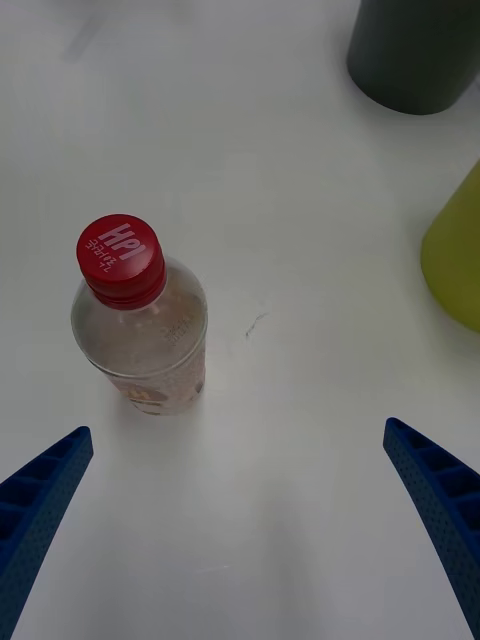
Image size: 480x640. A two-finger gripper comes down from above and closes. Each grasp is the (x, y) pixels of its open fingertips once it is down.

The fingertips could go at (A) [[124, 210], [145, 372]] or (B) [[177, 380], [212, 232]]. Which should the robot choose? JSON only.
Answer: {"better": "A", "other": "slips"}

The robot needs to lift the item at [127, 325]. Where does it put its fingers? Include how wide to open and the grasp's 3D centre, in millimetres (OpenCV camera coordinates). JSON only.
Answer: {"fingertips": [[51, 318], [209, 273]], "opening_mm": 69, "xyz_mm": [-44, -12, 169]}

